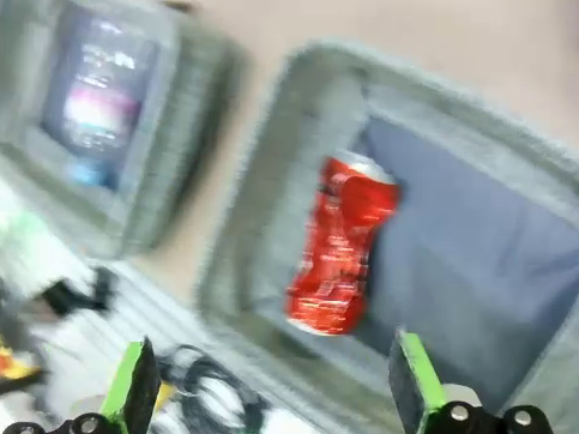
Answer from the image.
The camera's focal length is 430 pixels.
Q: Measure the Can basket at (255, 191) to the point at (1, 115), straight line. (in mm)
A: As the crow flies, the Can basket at (255, 191) to the point at (1, 115) is 377mm.
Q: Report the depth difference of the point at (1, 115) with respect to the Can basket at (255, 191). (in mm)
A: The distance from the camera to the point at (1, 115) exceeds that to the Can basket at (255, 191) by 139mm.
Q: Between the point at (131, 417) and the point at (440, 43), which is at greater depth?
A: When the point at (131, 417) and the point at (440, 43) are compared by camera distance, the farther is the point at (440, 43).
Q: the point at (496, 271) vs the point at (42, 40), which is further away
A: Comparing how far the point at (496, 271) and the point at (42, 40) are from the camera, the farther is the point at (42, 40).
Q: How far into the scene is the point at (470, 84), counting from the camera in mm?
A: The point at (470, 84) has a depth from the camera of 296mm.
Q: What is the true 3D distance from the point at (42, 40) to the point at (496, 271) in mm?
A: The distance separating the point at (42, 40) and the point at (496, 271) is roughly 538mm.
